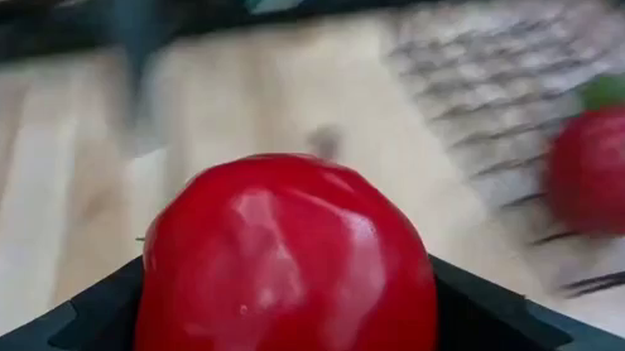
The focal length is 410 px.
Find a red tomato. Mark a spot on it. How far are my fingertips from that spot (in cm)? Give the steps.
Where the fingertips would meet: pixel (295, 271), depth: about 10.9 cm
Red tomato: pixel (285, 331), depth: about 6.5 cm
Forward = object depth - fingertip depth = 6.5 - 10.9 = -4.4 cm
Right of the fingertips: about -0.6 cm
Down from the fingertips: about 0.2 cm
Distance = sqrt(forward^2 + right^2 + down^2) = sqrt((-4.4)^2 + (-0.6)^2 + 0.2^2) = 4.4 cm
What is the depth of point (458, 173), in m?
0.27
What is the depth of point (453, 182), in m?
0.27
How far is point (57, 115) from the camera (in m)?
0.33
